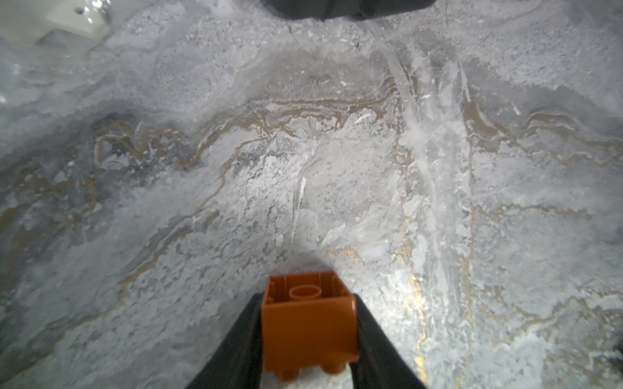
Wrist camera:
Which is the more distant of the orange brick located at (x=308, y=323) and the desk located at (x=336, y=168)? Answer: desk
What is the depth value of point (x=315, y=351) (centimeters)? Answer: 7.1
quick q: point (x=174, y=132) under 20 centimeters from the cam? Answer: Yes.
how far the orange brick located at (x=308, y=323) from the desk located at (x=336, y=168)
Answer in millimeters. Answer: 65
